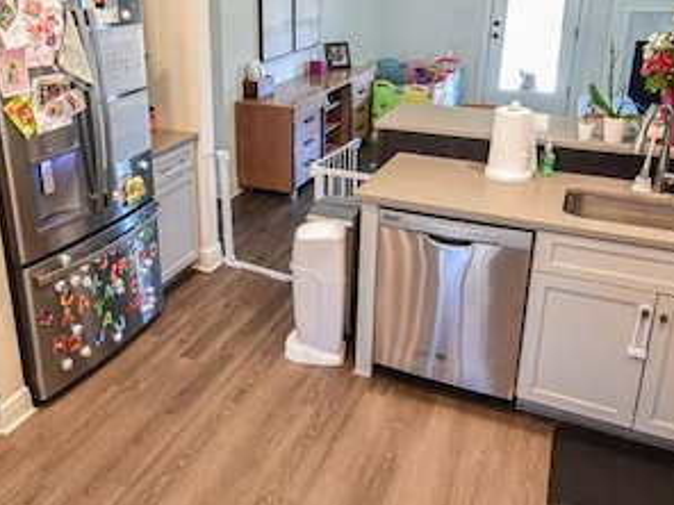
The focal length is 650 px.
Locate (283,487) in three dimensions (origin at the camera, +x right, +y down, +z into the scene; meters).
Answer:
(-0.20, 0.80, 2.36)

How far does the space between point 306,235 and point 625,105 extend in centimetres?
308

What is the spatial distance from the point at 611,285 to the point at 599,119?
85cm

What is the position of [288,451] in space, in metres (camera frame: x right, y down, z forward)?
(-0.20, 0.73, 2.52)

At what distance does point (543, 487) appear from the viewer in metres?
2.45

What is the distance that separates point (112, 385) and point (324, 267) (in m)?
1.04

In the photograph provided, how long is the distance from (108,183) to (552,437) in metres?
1.98

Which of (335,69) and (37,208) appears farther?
(335,69)

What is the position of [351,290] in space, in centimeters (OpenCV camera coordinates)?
(5, 16, 300)

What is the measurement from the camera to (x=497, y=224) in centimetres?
244

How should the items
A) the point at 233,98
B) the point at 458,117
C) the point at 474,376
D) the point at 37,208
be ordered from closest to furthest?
the point at 37,208 → the point at 474,376 → the point at 458,117 → the point at 233,98

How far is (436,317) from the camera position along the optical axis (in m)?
2.67

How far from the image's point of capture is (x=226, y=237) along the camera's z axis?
3.80 meters

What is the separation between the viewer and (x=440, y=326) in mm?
2684

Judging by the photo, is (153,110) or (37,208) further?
(153,110)

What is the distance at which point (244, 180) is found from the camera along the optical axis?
4.97 m

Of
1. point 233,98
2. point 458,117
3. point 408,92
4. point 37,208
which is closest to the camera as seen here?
point 37,208

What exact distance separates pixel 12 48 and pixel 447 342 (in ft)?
6.41

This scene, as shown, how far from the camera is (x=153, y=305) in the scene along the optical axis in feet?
10.3

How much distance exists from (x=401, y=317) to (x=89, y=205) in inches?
52.8

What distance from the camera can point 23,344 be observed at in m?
2.49

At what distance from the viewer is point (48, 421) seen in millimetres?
2570

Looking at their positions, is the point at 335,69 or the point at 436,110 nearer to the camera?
the point at 436,110
